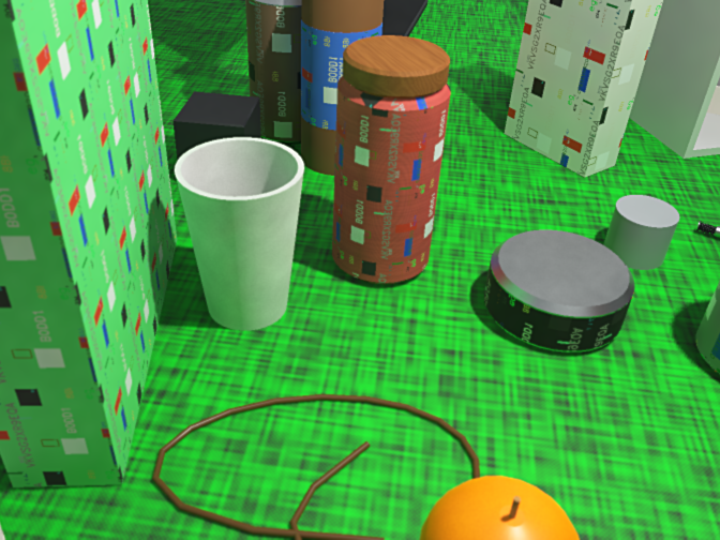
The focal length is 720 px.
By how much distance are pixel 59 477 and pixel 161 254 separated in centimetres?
15.1

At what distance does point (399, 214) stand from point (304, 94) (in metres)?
0.17

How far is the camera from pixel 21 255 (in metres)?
0.26

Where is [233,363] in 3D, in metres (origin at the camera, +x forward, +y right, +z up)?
(0.405, -0.071, -0.052)

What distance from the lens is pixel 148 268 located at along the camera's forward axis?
399 mm

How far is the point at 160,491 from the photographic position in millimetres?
336

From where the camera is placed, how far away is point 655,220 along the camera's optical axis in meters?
0.48

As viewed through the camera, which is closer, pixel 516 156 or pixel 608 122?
pixel 608 122

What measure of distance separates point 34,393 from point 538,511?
0.21 m

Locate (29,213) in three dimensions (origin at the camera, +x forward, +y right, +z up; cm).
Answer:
(24.6, -11.3, 1.9)

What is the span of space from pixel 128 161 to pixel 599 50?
368 mm

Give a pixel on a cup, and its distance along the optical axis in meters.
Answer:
(242, 227), 0.374 meters

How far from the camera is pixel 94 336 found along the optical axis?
0.957 feet

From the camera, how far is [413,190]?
424 mm

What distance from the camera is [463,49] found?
2.705 ft

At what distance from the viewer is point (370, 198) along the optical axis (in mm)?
426

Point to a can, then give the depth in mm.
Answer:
(558, 290), 416 mm
